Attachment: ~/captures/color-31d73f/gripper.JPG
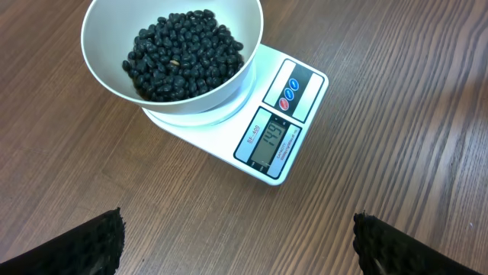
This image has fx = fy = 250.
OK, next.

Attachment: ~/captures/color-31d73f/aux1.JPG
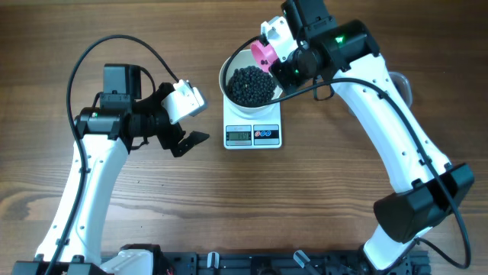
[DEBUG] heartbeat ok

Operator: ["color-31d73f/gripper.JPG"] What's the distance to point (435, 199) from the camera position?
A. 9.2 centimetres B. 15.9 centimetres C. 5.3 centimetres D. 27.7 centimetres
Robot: D
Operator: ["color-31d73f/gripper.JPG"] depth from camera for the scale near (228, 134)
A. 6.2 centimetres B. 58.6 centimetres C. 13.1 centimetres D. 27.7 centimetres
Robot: D
